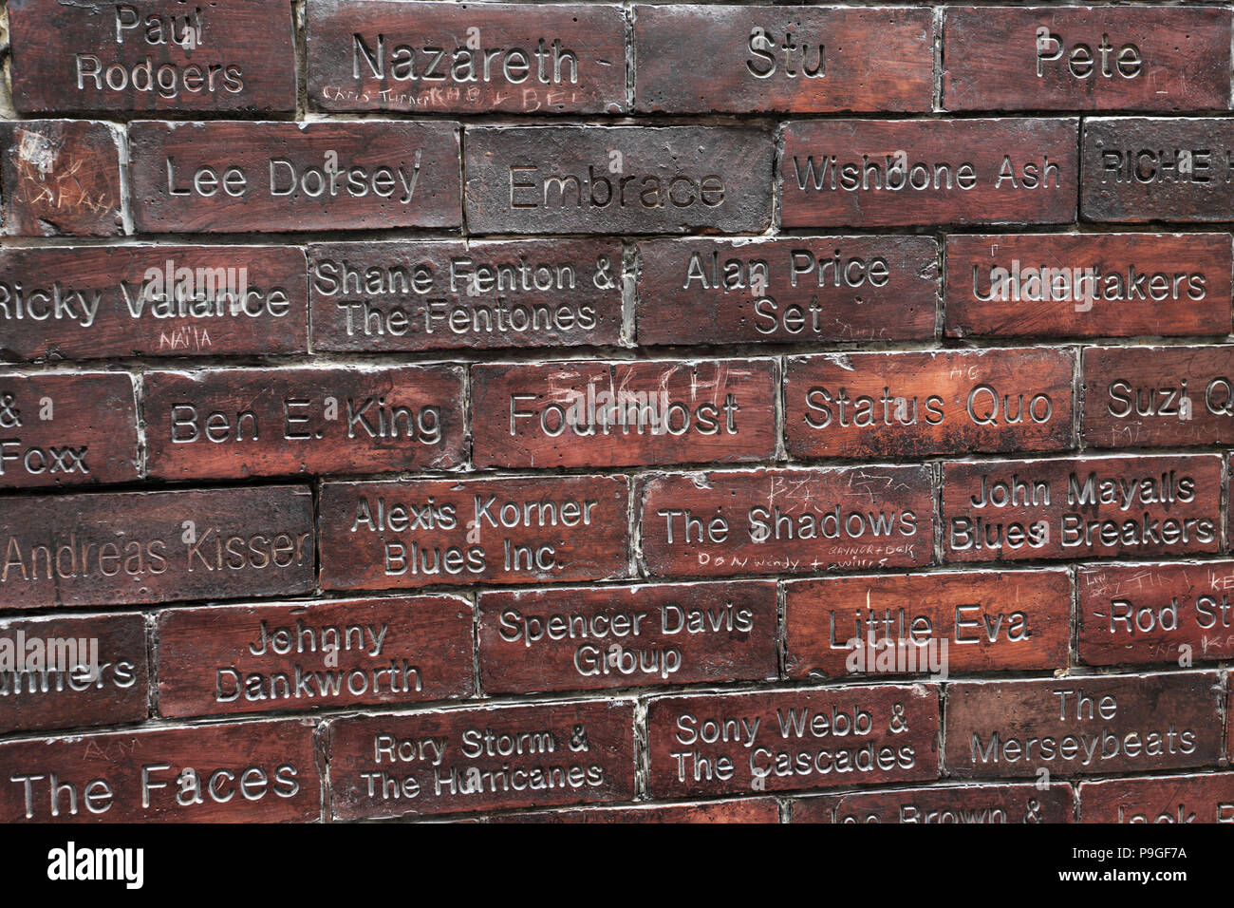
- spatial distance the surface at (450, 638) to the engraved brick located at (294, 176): 32.6cm
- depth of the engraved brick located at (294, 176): 75.1cm
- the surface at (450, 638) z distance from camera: 77.7cm
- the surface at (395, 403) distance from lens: 76.3cm
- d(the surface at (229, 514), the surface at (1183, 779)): 69.5cm
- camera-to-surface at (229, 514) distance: 75.9cm
